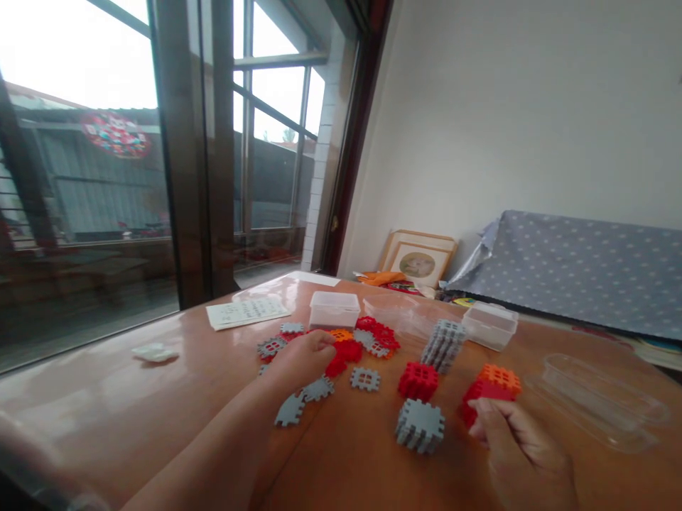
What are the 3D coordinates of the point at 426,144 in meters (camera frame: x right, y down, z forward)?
(0.574, -0.976, 1.499)

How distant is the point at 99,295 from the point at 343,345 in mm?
2515

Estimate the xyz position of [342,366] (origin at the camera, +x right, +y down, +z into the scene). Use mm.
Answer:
(4, 295, 443)

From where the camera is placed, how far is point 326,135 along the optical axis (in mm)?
1437

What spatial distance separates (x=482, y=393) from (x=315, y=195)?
1.587 metres

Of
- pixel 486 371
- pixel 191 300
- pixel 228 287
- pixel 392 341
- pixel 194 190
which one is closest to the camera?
pixel 486 371

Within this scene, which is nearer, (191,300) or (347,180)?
(191,300)

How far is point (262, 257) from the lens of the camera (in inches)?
82.12

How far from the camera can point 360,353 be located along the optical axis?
47.9cm

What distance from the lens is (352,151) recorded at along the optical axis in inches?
54.25

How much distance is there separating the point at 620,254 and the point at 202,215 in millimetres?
1930

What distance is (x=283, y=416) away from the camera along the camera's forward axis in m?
0.323

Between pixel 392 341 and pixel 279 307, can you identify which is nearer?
pixel 392 341

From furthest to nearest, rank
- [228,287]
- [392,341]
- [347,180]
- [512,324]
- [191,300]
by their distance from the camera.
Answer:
[347,180], [228,287], [191,300], [512,324], [392,341]

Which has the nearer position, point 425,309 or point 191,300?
point 425,309

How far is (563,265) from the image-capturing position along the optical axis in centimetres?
115.1

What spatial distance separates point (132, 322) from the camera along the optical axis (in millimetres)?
1888

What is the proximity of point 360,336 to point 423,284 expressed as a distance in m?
1.096

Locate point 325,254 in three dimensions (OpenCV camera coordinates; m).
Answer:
(-0.106, -0.006, 1.663)

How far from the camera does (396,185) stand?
5.326 feet

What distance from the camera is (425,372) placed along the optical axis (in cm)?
38.1

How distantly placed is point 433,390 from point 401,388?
0.190 ft

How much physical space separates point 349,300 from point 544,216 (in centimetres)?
126.2
